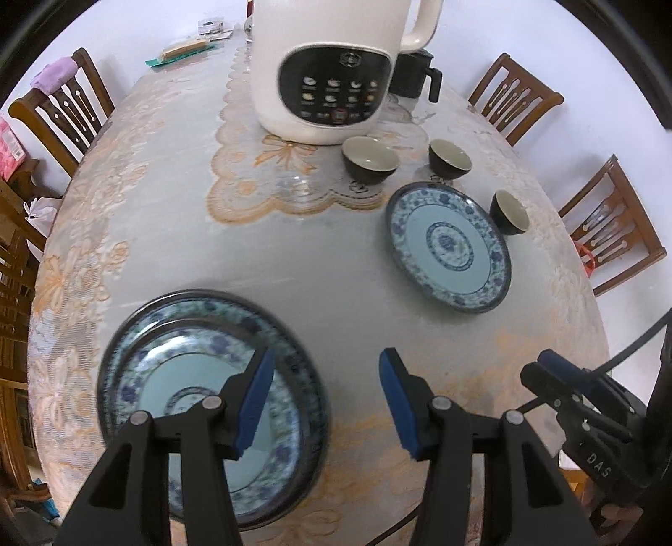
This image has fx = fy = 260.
> At what distance from the camera does the black button panel appear, in meters?
~0.168 m
> How much distance separates the camera from the spot at pixel (120, 242), in meters?
~0.192 m
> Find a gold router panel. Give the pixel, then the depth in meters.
This photo doesn't show any gold router panel.
> How far do you reckon the spot at pixel (485, 336) is from the spot at pixel (412, 361), in meters?
~0.084 m
